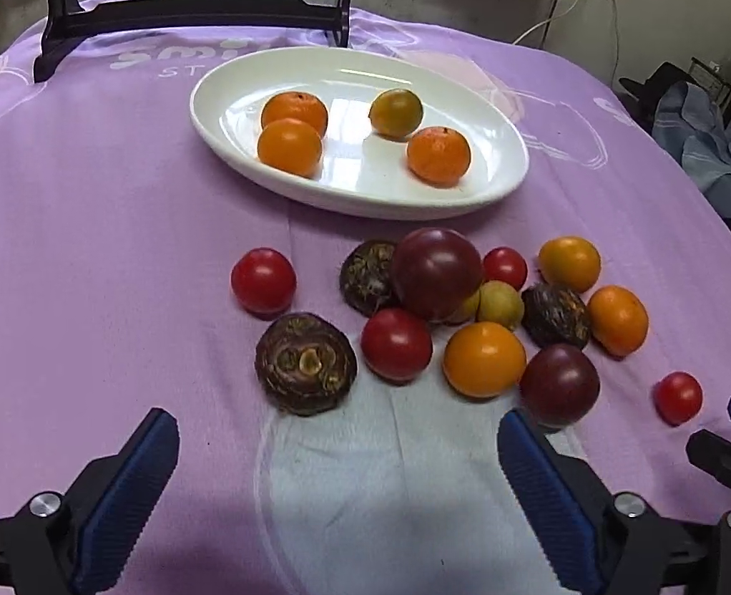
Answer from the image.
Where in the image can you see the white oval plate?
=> (494,112)
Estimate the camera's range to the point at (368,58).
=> Around 15.4 inches.
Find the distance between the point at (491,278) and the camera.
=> Around 9.6 inches.
